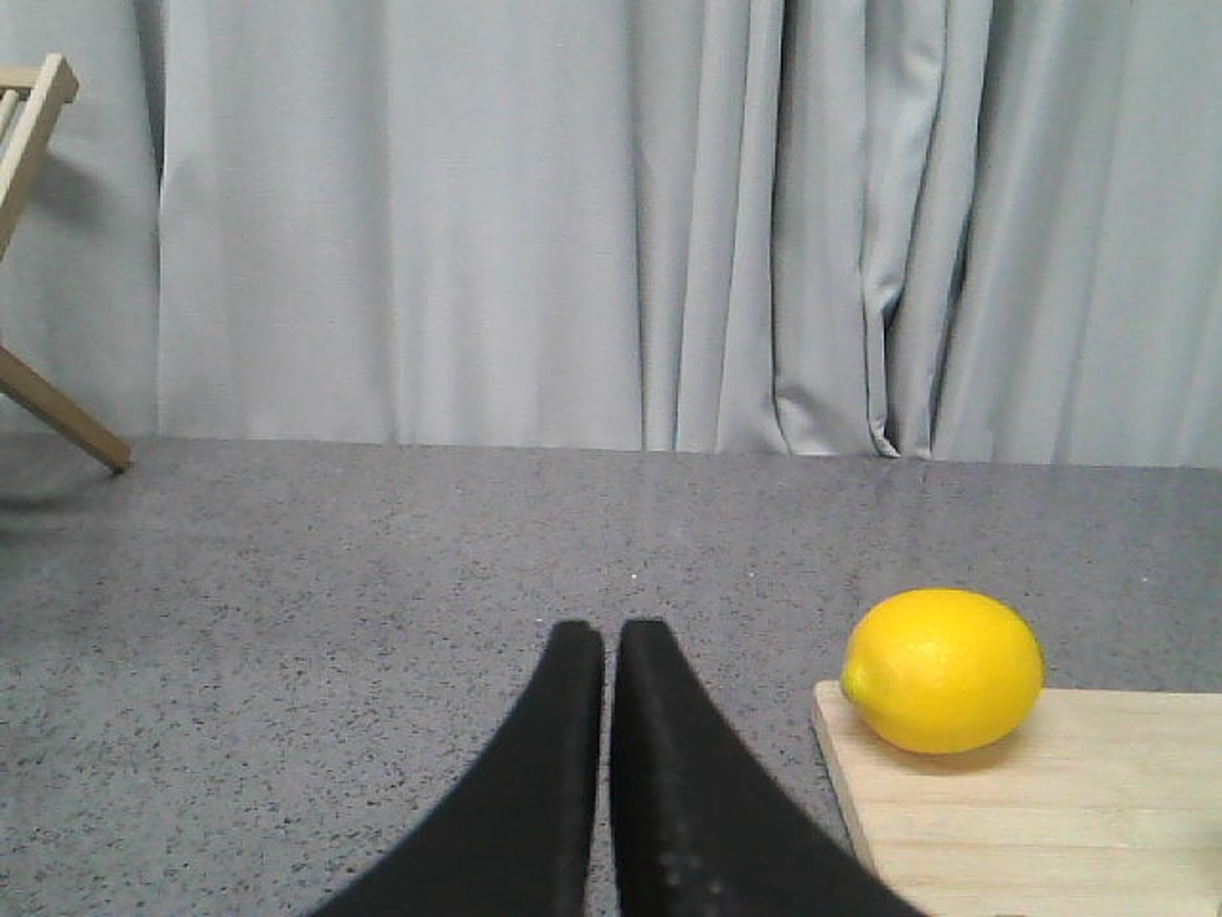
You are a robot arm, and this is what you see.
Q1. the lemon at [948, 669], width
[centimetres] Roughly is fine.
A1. 8 centimetres

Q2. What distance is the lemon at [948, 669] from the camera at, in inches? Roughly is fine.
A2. 15 inches

